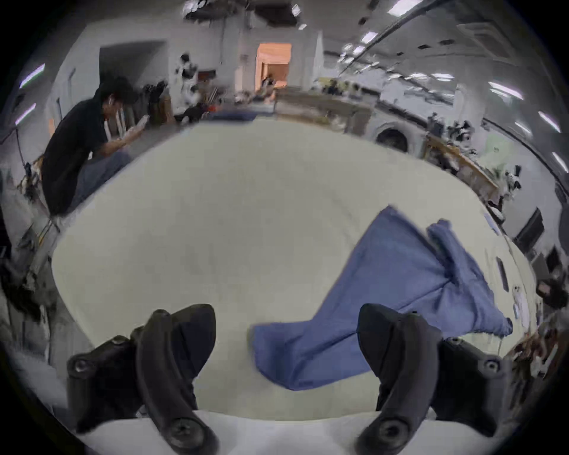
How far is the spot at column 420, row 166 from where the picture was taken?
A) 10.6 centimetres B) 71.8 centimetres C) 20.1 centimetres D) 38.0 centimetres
B) 71.8 centimetres
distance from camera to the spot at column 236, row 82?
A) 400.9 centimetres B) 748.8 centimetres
A) 400.9 centimetres
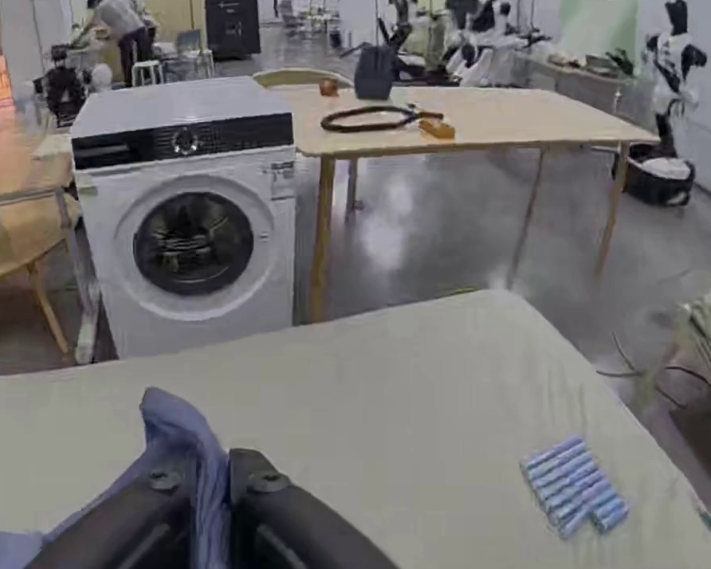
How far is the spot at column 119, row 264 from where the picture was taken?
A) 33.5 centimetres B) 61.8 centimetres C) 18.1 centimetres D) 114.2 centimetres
D) 114.2 centimetres
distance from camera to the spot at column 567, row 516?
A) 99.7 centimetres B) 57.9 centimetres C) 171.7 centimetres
B) 57.9 centimetres
